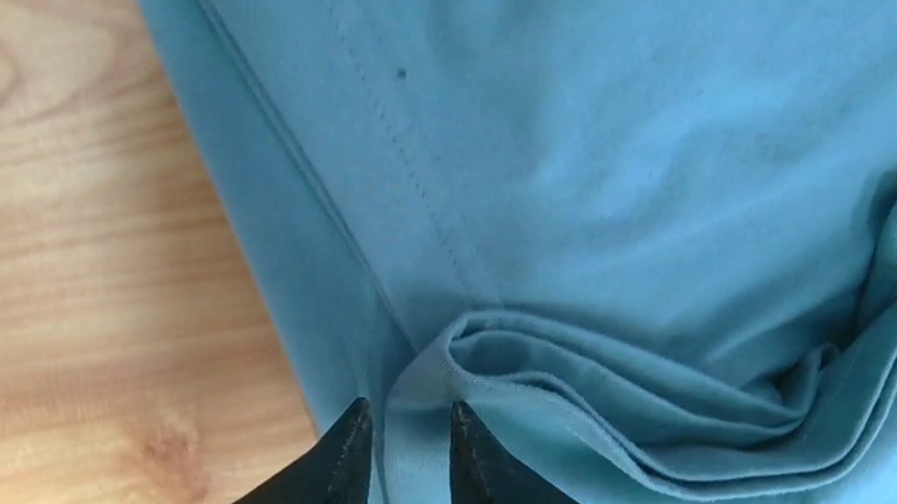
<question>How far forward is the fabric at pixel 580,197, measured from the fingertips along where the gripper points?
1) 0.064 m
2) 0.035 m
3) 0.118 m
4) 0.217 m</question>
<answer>2</answer>
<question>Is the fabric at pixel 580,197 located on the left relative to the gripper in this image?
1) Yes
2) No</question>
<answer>2</answer>
